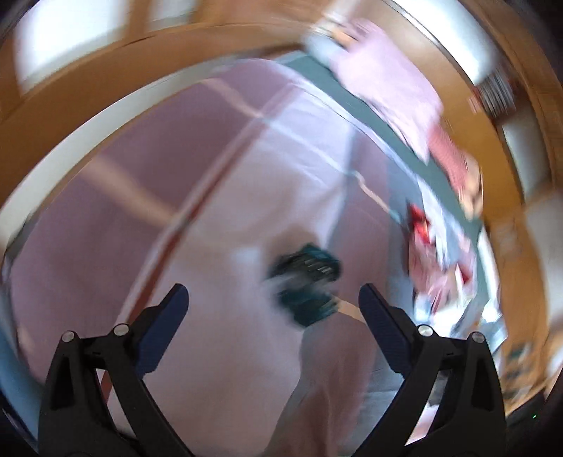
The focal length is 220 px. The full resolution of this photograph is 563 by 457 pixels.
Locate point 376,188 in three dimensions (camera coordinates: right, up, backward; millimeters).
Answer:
(183, 66, -348)

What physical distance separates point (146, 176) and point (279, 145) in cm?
17.2

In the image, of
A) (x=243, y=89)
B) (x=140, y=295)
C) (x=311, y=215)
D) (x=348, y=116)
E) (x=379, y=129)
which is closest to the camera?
(x=140, y=295)

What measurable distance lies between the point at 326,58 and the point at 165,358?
0.83m

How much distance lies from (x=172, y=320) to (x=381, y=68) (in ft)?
2.62

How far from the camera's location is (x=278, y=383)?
0.15 m

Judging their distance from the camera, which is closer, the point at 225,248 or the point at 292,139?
the point at 225,248

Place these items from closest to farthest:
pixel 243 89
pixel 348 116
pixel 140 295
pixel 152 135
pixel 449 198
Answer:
pixel 140 295 < pixel 152 135 < pixel 243 89 < pixel 348 116 < pixel 449 198

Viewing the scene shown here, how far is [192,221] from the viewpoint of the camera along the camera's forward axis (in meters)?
0.18

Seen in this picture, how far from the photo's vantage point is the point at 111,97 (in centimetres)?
14.4

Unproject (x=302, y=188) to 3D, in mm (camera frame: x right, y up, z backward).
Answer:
(36, 46, -259)

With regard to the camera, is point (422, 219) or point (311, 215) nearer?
point (311, 215)

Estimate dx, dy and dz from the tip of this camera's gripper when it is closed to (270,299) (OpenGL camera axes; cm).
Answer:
(-0.2, -3.1, -5.4)

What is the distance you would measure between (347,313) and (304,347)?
0.07 metres

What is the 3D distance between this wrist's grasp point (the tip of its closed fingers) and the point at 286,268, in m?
0.06

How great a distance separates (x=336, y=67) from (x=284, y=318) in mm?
715

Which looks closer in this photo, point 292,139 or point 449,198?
point 292,139

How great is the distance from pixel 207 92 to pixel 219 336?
0.947 ft

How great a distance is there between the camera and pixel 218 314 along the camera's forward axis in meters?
0.16

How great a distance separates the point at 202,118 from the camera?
226mm

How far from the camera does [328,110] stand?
0.40 m

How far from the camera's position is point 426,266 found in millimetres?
277

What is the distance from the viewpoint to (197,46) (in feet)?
0.68

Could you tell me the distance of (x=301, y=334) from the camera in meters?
0.18

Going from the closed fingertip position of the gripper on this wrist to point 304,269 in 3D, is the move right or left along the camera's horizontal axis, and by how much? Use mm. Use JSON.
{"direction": "right", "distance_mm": 28}

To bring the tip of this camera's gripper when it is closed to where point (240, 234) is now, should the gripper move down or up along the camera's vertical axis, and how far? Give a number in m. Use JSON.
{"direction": "up", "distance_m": 0.027}

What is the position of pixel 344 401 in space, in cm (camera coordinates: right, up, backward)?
(7.9, -19.3, -16.9)
